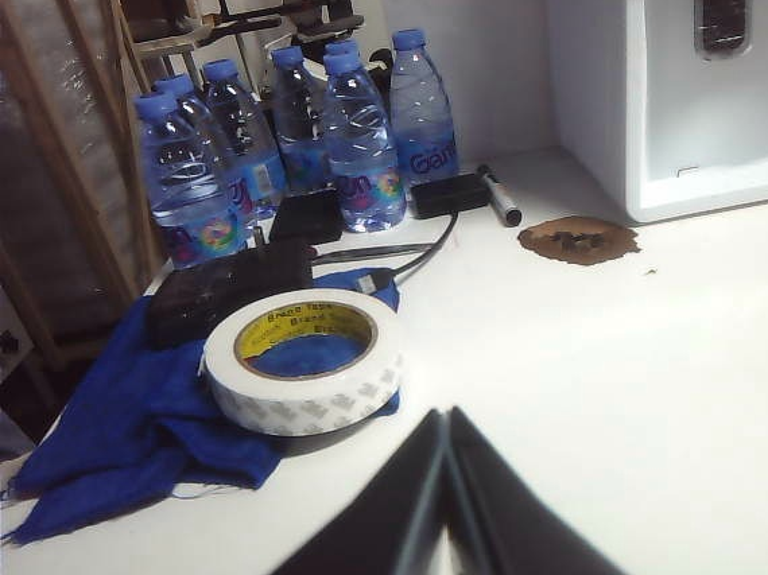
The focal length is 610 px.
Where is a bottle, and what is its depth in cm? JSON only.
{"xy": [190, 204], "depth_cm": 53.7}
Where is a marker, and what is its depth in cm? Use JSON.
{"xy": [504, 206], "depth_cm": 58.0}
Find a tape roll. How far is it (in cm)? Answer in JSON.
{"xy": [286, 406], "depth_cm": 33.1}
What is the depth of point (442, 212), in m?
0.62
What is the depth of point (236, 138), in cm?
65.2
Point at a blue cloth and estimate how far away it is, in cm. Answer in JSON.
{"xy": [142, 428], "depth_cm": 37.4}
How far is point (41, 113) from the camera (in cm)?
181.9
